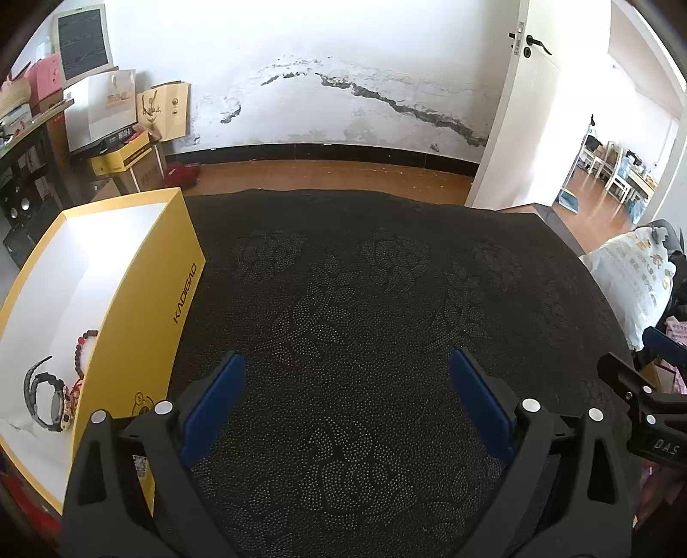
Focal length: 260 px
the yellow box at pixel (142, 301) or the white door at pixel (507, 99) in front	the yellow box
distance camera to the point at (227, 147)	1.354 m
the black patterned tablecloth at pixel (365, 309) to the point at (406, 405) depth separation	0.065 m
lens-to-point at (305, 119) distance	1.282 m
direct distance the white door at pixel (507, 99)–the yellow box at pixel (142, 301)	1.243 m
the point at (385, 310) range from camera	0.275 m
the point at (349, 259)–the black patterned tablecloth at pixel (365, 309) distance	0.073 m
depth of the point at (349, 259)	0.320 m
